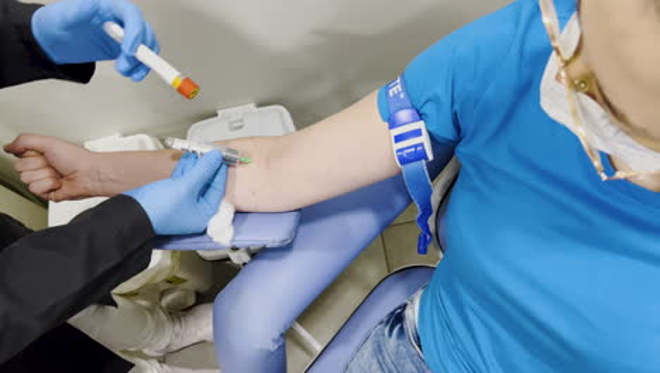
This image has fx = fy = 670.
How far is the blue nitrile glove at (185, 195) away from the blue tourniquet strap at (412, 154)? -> 30.1 cm
